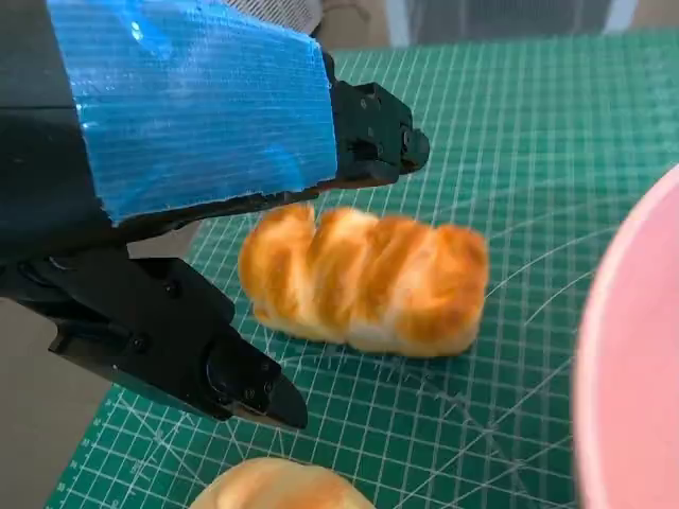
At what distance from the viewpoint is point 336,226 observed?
0.604 ft

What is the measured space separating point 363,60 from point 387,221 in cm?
20.7

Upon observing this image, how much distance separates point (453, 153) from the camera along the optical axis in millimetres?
251

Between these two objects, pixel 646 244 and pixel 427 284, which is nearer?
pixel 646 244

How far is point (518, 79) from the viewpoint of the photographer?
275 millimetres

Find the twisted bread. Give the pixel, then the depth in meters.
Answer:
(366,278), 0.168 meters

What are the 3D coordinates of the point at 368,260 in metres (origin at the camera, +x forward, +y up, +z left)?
(0.172, -0.001, -0.013)

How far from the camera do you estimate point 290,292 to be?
0.18 metres

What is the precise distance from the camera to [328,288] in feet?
0.57

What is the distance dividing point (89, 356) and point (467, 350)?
0.488 feet

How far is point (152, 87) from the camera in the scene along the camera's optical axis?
0.183ft

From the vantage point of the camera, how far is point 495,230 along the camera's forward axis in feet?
0.70

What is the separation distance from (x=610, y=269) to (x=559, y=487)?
10.2cm

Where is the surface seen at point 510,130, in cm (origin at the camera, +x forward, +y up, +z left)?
(25.0, 7.6, -10.4)

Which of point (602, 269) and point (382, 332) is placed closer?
point (602, 269)

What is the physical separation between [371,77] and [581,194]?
0.18 m

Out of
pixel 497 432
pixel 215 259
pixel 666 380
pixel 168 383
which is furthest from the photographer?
pixel 215 259

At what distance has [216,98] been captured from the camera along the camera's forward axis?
63 millimetres
